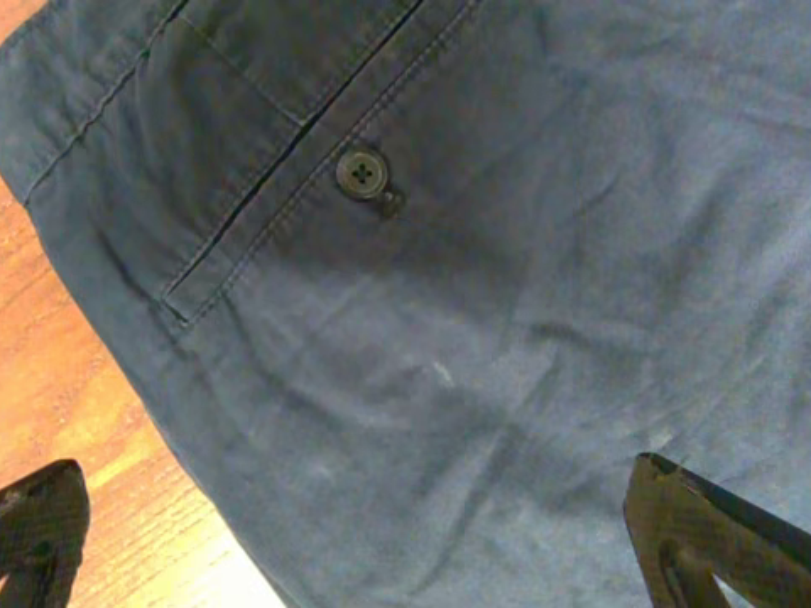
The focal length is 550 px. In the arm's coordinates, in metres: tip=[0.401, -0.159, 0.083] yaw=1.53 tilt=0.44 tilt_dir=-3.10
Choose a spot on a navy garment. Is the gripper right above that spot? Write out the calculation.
Navy garment: at (411, 374)
Where the gripper would land: (362, 419)
Offset right in the image ≈ 0.015 m
Offset up in the image ≈ 0.014 m
Image right, in the arm's axes = (cos(yaw), sin(yaw)) = (cos(1.53), sin(1.53)) = (0.041, 0.999)
Image up, in the arm's axes = (-sin(yaw), cos(yaw)) = (-0.999, 0.041)
Move = offset right × image right + offset up × image up = 0.015 × (0.041, 0.999) + 0.014 × (-0.999, 0.041) = (-0.013, 0.016) m
Goal = tip + move = (0.401, -0.159) + (-0.013, 0.016) = (0.388, -0.143) m
Distance to move = √((-0.013)² + 0.016²) = 0.021 m
Lined up (within 0.02 m)? 0.021 ≥ 0.02, so no
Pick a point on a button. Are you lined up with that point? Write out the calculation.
Button: at (362, 176)
Where the gripper would land: (362, 419)
Offset right in the image ≈ 0.000 m
Offset up in the image ≈ 0.074 m
Image right, in the arm's axes = (cos(yaw), sin(yaw)) = (cos(1.53), sin(1.53)) = (0.041, 0.999)
Image up, in the arm's axes = (-sin(yaw), cos(yaw)) = (-0.999, 0.041)
Move = offset right × image right + offset up × image up = 0.000 × (0.041, 0.999) + 0.074 × (-0.999, 0.041) = (-0.074, 0.003) m
Goal = tip + move = (0.401, -0.159) + (-0.074, 0.003) = (0.327, -0.156) m
Distance to move = √((-0.074)² + 0.003²) = 0.074 m
Lined up (within 0.02 m)? 0.074 ≥ 0.02, so no
